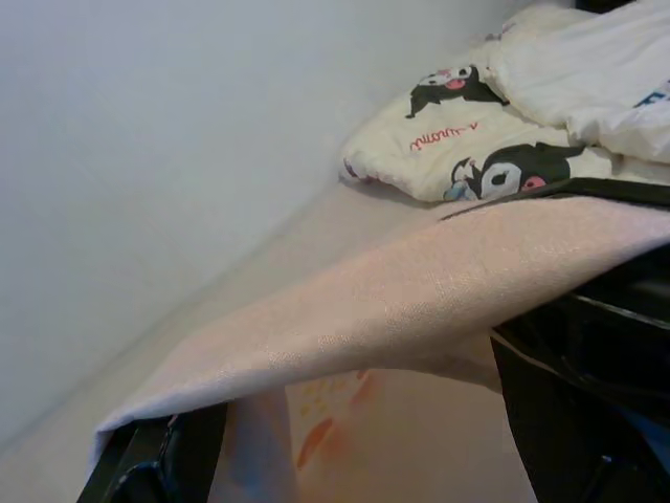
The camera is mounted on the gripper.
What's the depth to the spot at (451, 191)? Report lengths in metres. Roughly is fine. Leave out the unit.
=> 0.72
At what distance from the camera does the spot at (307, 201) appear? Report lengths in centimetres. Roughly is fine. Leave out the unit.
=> 96
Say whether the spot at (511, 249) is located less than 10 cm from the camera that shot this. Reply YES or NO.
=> YES
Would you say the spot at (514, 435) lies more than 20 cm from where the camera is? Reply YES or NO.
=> NO
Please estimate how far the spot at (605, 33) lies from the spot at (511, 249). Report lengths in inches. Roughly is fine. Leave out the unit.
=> 38
